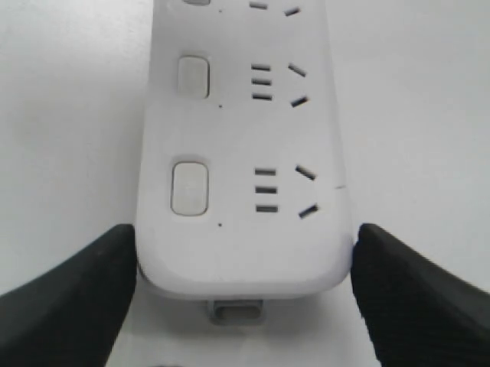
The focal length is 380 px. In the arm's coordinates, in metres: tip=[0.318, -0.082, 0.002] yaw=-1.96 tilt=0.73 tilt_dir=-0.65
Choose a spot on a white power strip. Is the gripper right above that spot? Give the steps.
White power strip: at (242, 218)
Spot straight below the gripper: (248, 266)
Error right in the picture ≈ -0.007 m
Error up in the picture ≈ 0.011 m
Picture right, in the arm's axes = (cos(yaw), sin(yaw)) = (cos(-1.96), sin(-1.96)) = (-0.379, -0.925)
Picture up, in the arm's axes = (-sin(yaw), cos(yaw)) = (0.925, -0.379)
Move = error right × picture right + error up × picture up = -0.007 × (-0.379, -0.925) + 0.011 × (0.925, -0.379) = (0.013, 0.002) m
New position = tip + move = (0.318, -0.082) + (0.013, 0.002) = (0.331, -0.080) m
Length of the move = √(0.013² + 0.002²) = 0.013 m
Lined up (within 0.02 m)? 0.013 < 0.02, so yes
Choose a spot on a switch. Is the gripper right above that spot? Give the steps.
Switch: at (189, 187)
Spot straight below the gripper: (248, 266)
Error right in the picture ≈ -0.022 m
Error up in the picture ≈ 0.020 m
Picture right, in the arm's axes = (cos(yaw), sin(yaw)) = (cos(-1.96), sin(-1.96)) = (-0.379, -0.925)
Picture up, in the arm's axes = (-sin(yaw), cos(yaw)) = (0.925, -0.379)
Move = error right × picture right + error up × picture up = -0.022 × (-0.379, -0.925) + 0.020 × (0.925, -0.379) = (0.027, 0.013) m
New position = tip + move = (0.318, -0.082) + (0.027, 0.013) = (0.345, -0.069) m
Length of the move = √(0.027² + 0.013²) = 0.030 m
Lined up (within 0.02 m)? 0.030 ≥ 0.02, so no
